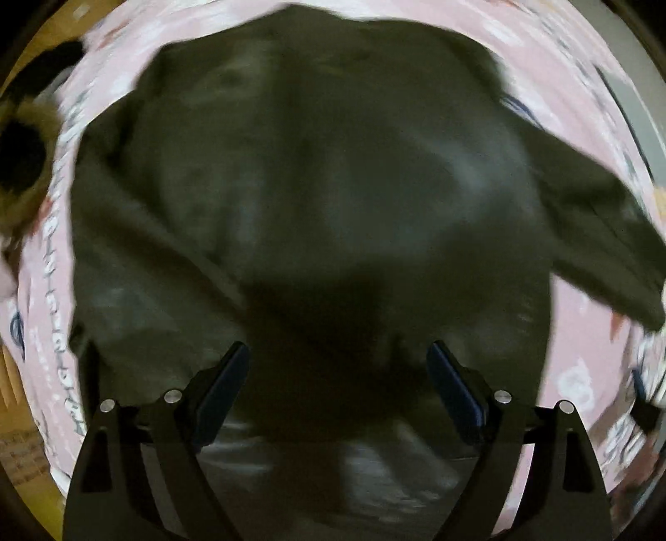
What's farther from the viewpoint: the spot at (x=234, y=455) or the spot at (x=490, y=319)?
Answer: spot at (x=234, y=455)
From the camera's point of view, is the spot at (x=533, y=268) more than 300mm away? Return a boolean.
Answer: false
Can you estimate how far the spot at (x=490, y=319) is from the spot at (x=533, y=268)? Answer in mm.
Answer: 48
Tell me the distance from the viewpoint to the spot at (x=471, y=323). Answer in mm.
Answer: 149
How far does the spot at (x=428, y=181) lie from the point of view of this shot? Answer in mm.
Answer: 146
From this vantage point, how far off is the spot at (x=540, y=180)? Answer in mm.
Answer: 130
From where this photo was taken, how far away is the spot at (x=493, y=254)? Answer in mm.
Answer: 142
